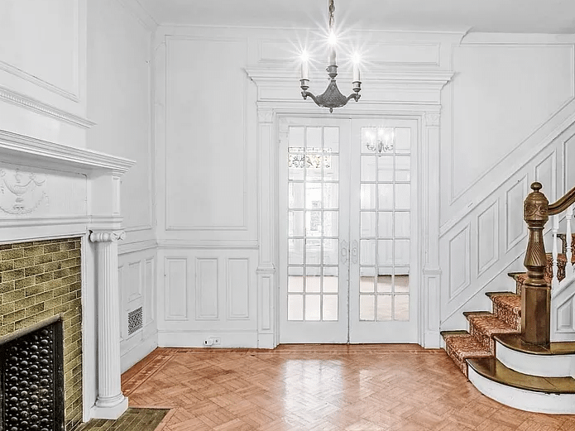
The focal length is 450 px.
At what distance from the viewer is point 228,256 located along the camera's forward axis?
15.8 ft

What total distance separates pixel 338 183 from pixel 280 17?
1.75 meters

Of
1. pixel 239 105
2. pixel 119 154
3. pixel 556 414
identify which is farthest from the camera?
pixel 239 105

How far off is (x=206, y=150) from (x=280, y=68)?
114cm

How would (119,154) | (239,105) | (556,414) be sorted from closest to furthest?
(556,414), (119,154), (239,105)

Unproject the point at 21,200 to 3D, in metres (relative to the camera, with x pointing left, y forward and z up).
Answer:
(1.39, 2.55, 0.08)

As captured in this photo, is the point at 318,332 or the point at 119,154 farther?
the point at 318,332

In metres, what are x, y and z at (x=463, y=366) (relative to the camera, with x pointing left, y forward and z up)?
(-1.57, 3.86, -1.34)

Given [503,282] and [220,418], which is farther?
[503,282]

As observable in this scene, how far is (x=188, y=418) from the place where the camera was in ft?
10.6

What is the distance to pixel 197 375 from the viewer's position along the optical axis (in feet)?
13.2

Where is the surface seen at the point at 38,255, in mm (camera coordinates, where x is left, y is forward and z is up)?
(1414, 2758, -227)

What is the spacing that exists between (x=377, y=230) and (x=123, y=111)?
107 inches

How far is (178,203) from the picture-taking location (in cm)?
483

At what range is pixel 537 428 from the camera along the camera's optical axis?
2.86 metres

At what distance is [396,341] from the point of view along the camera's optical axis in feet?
15.7

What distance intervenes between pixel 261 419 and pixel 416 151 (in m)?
3.04

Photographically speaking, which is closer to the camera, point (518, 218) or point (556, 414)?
point (556, 414)

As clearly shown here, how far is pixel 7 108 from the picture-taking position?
99.6 inches

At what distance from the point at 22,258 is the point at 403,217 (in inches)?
136

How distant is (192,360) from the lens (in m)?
4.43

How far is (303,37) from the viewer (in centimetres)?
469

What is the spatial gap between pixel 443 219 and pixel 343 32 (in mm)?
2221
